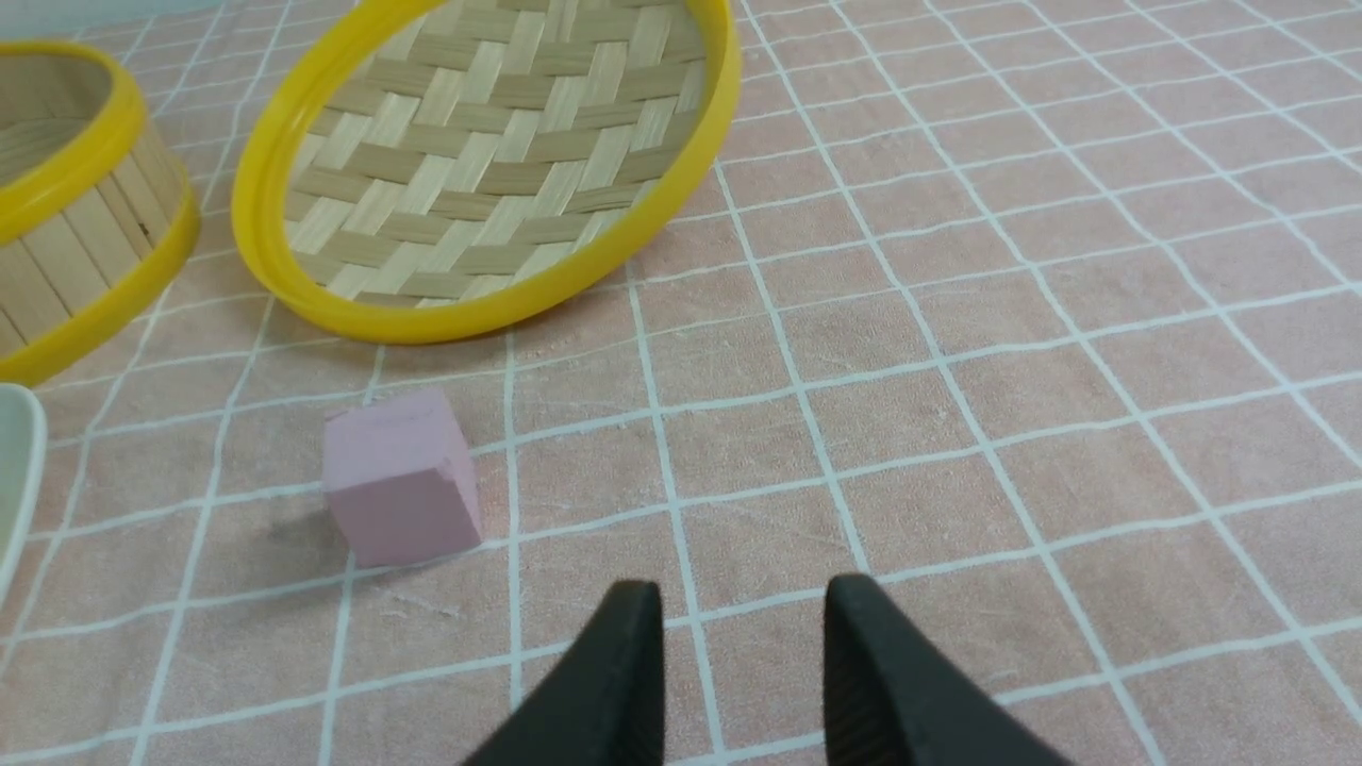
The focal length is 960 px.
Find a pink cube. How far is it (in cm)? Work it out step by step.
Pixel: (399, 482)
Edges: (377, 403), (422, 561)
Span in the image = √((422 - 377)² + (561 - 403)²) = 164 px
Physical span ≈ 4.8 cm
Depth = focal length × physical span / span in the image = 960 × 4.8 / 164 = 28.1 cm
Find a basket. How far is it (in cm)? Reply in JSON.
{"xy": [97, 195], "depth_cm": 37.7}
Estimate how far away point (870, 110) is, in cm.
46.1
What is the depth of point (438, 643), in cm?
26.3
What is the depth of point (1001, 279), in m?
0.353
